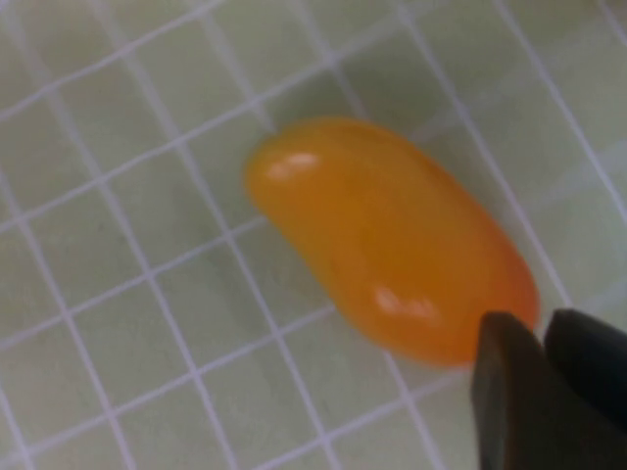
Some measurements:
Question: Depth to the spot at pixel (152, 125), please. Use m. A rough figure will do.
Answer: about 0.27 m

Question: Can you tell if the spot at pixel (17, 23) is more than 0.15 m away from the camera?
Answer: yes

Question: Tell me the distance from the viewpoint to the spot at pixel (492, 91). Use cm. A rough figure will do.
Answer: about 27 cm

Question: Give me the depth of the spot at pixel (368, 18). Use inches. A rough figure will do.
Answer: about 11 in

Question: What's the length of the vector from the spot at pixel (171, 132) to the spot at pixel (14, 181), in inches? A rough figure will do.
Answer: about 3 in

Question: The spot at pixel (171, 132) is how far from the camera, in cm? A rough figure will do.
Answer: about 27 cm

